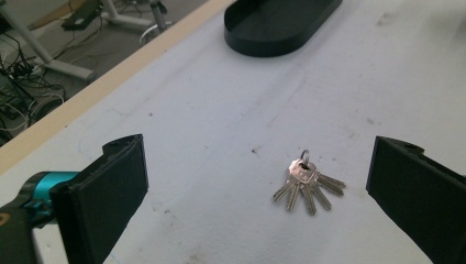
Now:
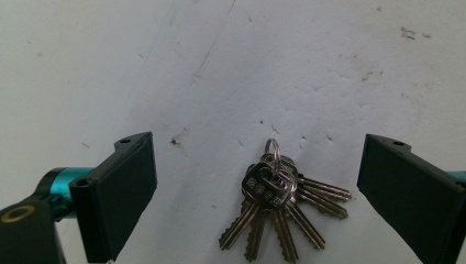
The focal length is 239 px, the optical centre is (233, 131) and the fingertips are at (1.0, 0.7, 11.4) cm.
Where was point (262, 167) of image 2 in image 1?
[299, 162]
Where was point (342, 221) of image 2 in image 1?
[341, 198]
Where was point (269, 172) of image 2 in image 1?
[303, 164]
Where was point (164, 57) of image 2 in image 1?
[253, 116]
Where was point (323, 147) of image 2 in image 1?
[330, 163]
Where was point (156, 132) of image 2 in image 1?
[244, 146]
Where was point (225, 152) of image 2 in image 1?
[280, 159]
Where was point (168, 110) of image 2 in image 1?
[252, 137]
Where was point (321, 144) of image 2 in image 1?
[329, 161]
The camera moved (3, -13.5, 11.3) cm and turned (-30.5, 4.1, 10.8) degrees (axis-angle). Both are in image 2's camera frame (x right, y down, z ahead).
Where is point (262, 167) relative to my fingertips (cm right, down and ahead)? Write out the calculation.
Same point in image 1: (299, 162)
Lens distortion: small
Without the rotation = (299, 162) rotated by (30.5, -4.1, -10.8) degrees = (278, 17)
Disparity in y = 17 - 167 = -150 px
Pixels from centre = 17 - 131 = -114 px
Depth = (focal length * move down - pixels from centre * move ahead) / disparity = (239 * (-13.5) - (-114) * 11.3) / (-150) = (-3226.5 - (-1288.2)) / (-150) = -1938.3 / (-150) = 12.9 cm
Right of the camera = (x - centre x) * depth / focal length = (262 - 233) * 12.9 / 239 = 1.6 cm
Down from the camera = (y - centre y) * depth / focal length = (167 - 131) * 12.9 / 239 = 1.9 cm
Offset = (right, down, depth) - fingertips = (1.6, 1.9, 12.9) - (1.0, 0.7, 11.4) = (0.6, 1.2, 1.5) cm
Would the fingertips close on that exact spot? maybe
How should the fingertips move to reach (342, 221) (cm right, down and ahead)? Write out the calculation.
Same point in image 1: (341, 198)
Lens distortion: small
Without the rotation = (341, 198) rotated by (30.5, -4.1, -10.8) degrees = (321, 48)
Disparity in y = 48 - 221 = -173 px
Pixels from centre = 48 - 131 = -83 px
Depth = (focal length * move down - pixels from centre * move ahead) / disparity = (239 * (-13.5) - (-83) * 11.3) / (-173) = (-3226.5 - (-937.9)) / (-173) = -2288.6 / (-173) = 13.2 cm
Right of the camera = (x - centre x) * depth / focal length = (342 - 233) * 13.2 / 239 = 6.0 cm
Down from the camera = (y - centre y) * depth / focal length = (221 - 131) * 13.2 / 239 = 5.0 cm
Offset = (right, down, depth) - fingertips = (6.0, 5.0, 13.2) - (1.0, 0.7, 11.4) = (5.0, 4.3, 1.8) cm
Would the fingertips close on that exact spot? no
